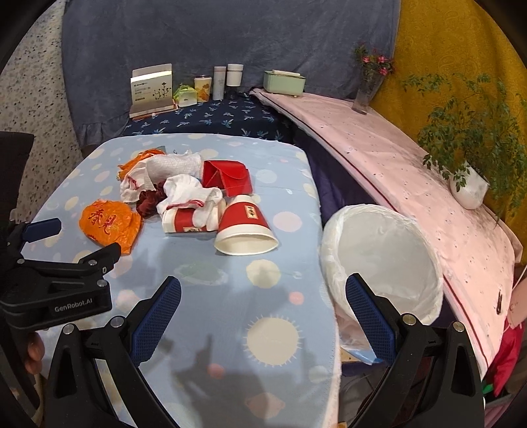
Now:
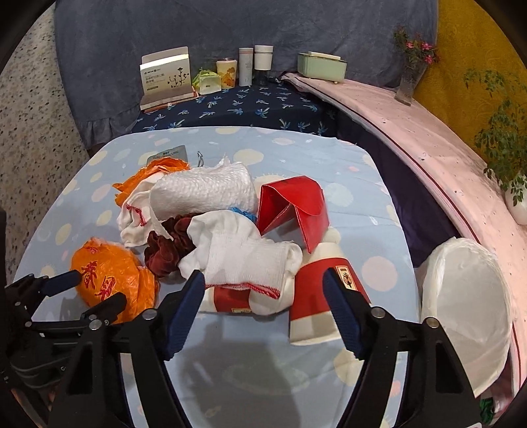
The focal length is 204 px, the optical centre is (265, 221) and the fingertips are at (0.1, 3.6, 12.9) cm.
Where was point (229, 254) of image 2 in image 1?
[183, 193]
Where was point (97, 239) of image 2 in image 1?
[102, 200]
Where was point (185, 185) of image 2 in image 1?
[165, 160]
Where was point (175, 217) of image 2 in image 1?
[157, 182]
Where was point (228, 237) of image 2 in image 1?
[184, 186]
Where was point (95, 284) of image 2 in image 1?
[100, 220]
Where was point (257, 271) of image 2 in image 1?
[195, 197]
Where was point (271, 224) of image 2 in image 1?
[209, 182]
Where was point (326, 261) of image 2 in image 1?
[240, 202]
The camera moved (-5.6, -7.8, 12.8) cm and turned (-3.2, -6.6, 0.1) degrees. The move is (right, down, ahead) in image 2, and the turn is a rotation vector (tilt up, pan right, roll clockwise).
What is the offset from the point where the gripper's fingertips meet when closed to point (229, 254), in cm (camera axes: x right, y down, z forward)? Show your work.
Match in image 1: (183, 193)
Lens distortion: small
Corrected for the turn = (183, 193) rotated by (3.2, 6.6, -0.1) degrees = (209, 183)
Parallax in y = 183 - 254 = -71 px
Pixels from centre = 183 - 221 = -38 px
Depth = (focal length · move down - pixels from centre · move ahead) / parallax = (204 · (-7.8) - (-38) · 12.8) / (-71) = (-1591.2 - (-486.4)) / (-71) = -1104.8 / (-71) = 15.6 cm
Right of the camera = (x - centre x) · depth / focal length = (229 - 265) · 15.6 / 204 = -2.8 cm
Down from the camera = (y - centre y) · depth / focal length = (254 - 221) · 15.6 / 204 = 2.5 cm
Offset = (right, down, depth) - fingertips = (-2.8, 2.5, 15.6) - (0.1, 3.6, 12.9) = (-2.9, -1.1, 2.7) cm
Would closing now pinch that exact spot? no
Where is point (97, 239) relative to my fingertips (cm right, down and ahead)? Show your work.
Match in image 1: (102, 200)
Lens distortion: too large to triangulate
Estimated depth ≈ 18.6 cm
Right of the camera ≈ -20.6 cm
Down from the camera ≈ 2.3 cm
Offset = (right, down, depth) - fingertips = (-20.6, 2.3, 18.6) - (0.1, 3.6, 12.9) = (-20.7, -1.3, 5.7) cm
Would closing now pinch that exact spot? no
